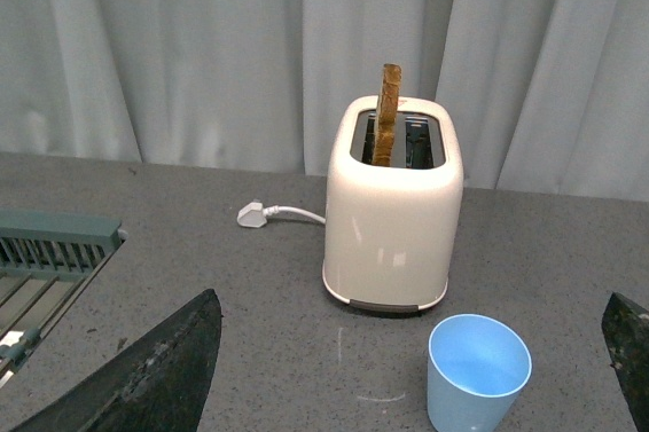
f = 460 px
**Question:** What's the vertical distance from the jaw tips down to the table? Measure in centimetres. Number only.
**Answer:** 28.0

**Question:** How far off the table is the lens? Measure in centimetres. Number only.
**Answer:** 35.2

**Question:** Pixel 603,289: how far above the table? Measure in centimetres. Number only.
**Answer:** 0.0

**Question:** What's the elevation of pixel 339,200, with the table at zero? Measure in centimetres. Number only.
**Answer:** 13.5

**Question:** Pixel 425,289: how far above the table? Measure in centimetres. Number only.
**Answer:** 4.2

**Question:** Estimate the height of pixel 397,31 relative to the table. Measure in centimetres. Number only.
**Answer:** 23.0

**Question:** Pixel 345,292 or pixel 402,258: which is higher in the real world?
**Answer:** pixel 402,258

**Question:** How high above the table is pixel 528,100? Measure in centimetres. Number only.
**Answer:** 15.4

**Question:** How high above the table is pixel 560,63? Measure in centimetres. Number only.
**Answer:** 20.6

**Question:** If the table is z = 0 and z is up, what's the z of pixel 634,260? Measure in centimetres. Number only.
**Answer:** 0.0

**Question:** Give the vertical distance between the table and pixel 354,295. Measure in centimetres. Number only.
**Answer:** 3.2

